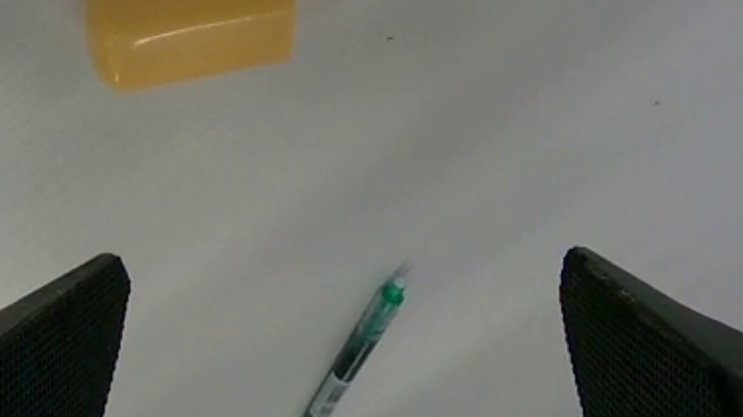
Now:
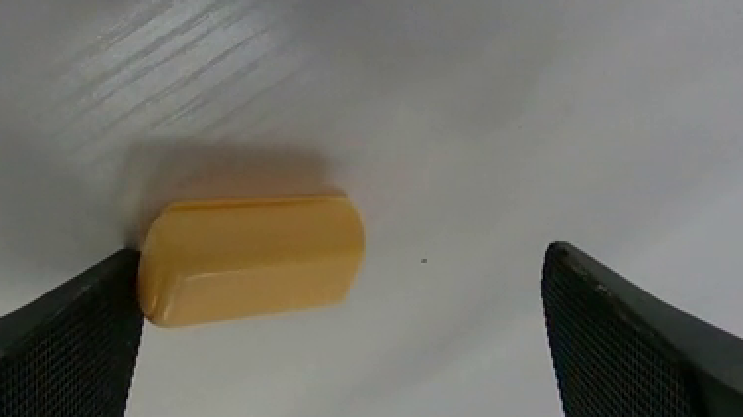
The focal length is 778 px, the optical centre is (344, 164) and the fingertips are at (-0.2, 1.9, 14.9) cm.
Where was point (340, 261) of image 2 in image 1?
[281, 13]
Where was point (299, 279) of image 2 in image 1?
[244, 31]
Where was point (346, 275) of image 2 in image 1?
[289, 31]
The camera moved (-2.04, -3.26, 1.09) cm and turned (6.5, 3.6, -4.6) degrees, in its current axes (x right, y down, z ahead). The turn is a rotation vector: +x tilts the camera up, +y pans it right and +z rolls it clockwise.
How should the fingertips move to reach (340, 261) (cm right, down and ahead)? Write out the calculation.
Same point in image 1: (281, 13)
Lens distortion: small
With the camera's turn undone = (281, 13) rotated by (-6.5, -3.6, 4.6) degrees = (242, 96)
Disparity in y = 96 − 261 = -165 px
Pixels from centre = 96 − 164 = -68 px
Depth = (focal length × move down − pixels from centre × move ahead) / disparity = (778 × (-3.26) − (-68) × 1.09) / (-165) = (-2536.28 − (-74.12)) / (-165) = -2462.16 / (-165) = 14.9 cm
Right of the camera = (x − centre x) × depth / focal length = (340 − 344) × 14.9 / 778 = -0.1 cm
Down from the camera = (y − centre y) × depth / focal length = (261 − 164) × 14.9 / 778 = 1.9 cm
Offset = (right, down, depth) − fingertips = (-0.1, 1.9, 14.9) − (-0.2, 1.9, 14.9) = (0.1, 0.0, 0.0) cm
Between the fingers? yes
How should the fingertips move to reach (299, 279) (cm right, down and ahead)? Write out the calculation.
Same point in image 1: (244, 31)
Lens distortion: small
With the camera's turn undone = (244, 31) rotated by (-6.5, -3.6, 4.6) degrees = (203, 110)
Disparity in y = 110 − 279 = -169 px
Pixels from centre = 110 − 164 = -54 px
Depth = (focal length × move down − pixels from centre × move ahead) / disparity = (778 × (-3.26) − (-54) × 1.09) / (-169) = (-2536.28 − (-58.86)) / (-169) = -2477.42 / (-169) = 14.7 cm
Right of the camera = (x − centre x) × depth / focal length = (299 − 344) × 14.7 / 778 = -0.9 cm
Down from the camera = (y − centre y) × depth / focal length = (279 − 164) × 14.7 / 778 = 2.2 cm
Offset = (right, down, depth) − fingertips = (-0.9, 2.2, 14.7) − (-0.2, 1.9, 14.9) = (-0.7, 0.3, -0.2) cm
Between the fingers? yes
